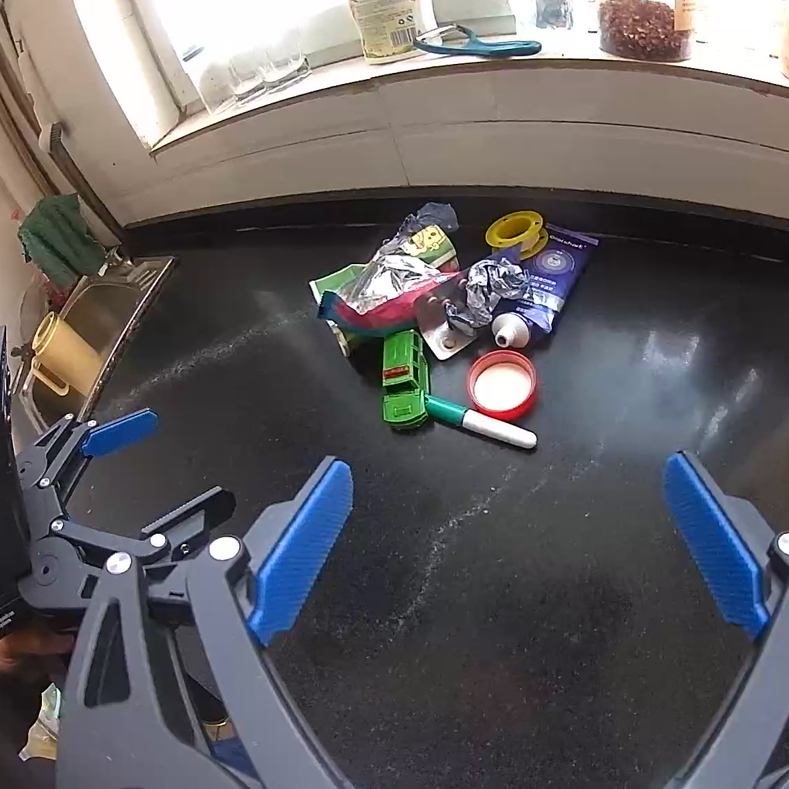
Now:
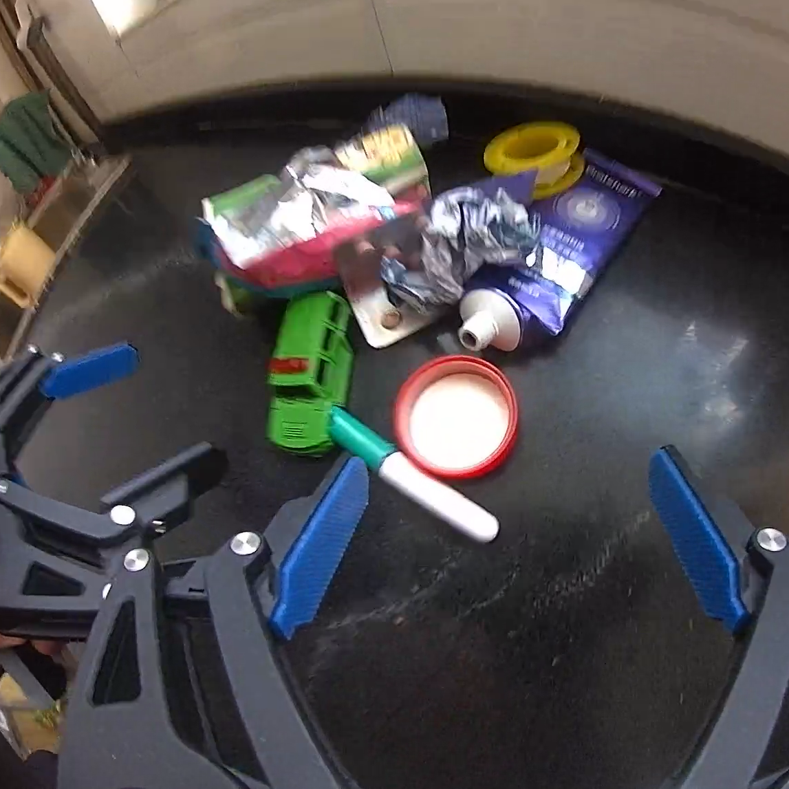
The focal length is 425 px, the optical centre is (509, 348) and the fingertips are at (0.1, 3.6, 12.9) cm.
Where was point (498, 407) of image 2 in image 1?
[523, 376]
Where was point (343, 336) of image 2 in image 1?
[422, 354]
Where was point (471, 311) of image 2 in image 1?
[499, 326]
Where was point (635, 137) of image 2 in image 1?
[578, 211]
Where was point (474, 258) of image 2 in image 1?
[496, 297]
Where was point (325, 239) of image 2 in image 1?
[407, 296]
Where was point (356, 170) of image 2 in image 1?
[413, 255]
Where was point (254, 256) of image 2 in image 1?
[366, 310]
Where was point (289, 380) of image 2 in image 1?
[398, 380]
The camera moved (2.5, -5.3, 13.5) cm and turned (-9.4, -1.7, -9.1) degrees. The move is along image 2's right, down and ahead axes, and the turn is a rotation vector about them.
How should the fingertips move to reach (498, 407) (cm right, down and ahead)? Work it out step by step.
Same point in image 1: (523, 376)
Lens distortion: small
Corrected for the turn = (523, 376) rotated by (9.4, 1.7, 9.1) degrees = (537, 309)
Disparity in y = 309 - 407 = -98 px
Pixels from centre = 309 - 348 = -39 px
Depth = (focal length × move down - pixels from centre × move ahead) / disparity = (425 × (-5.3) - (-39) × 13.5) / (-98) = (-2252.5 - (-526.5)) / (-98) = -1726 / (-98) = 17.6 cm
Right of the camera = (x - centre x) × depth / focal length = (498 - 509) × 17.6 / 425 = -0.5 cm
Down from the camera = (y - centre y) × depth / focal length = (407 - 348) × 17.6 / 425 = 2.4 cm
From the fingertips = (right, down, depth) - fingertips = (-0.5, 2.4, 17.6) - (0.1, 3.6, 12.9) = (-0.6, -1.2, 4.7) cm
Between the fingers? no
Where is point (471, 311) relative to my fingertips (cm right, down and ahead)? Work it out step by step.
Same point in image 1: (499, 326)
Lens distortion: small
Corrected for the turn = (499, 326) rotated by (9.4, 1.7, 9.1) degrees = (521, 255)
Disparity in y = 255 - 311 = -56 px
Pixels from centre = 255 - 348 = -93 px
Depth = (focal length × move down - pixels from centre × move ahead) / disparity = (425 × (-5.3) - (-93) × 13.5) / (-56) = (-2252.5 - (-1255.5)) / (-56) = -997 / (-56) = 17.8 cm
Right of the camera = (x - centre x) × depth / focal length = (471 - 509) × 17.8 / 425 = -1.6 cm
Down from the camera = (y - centre y) × depth / focal length = (311 - 348) × 17.8 / 425 = -1.5 cm
From the fingertips = (right, down, depth) - fingertips = (-1.6, -1.5, 17.8) - (0.1, 3.6, 12.9) = (-1.7, -5.1, 4.9) cm
Between the fingers? no
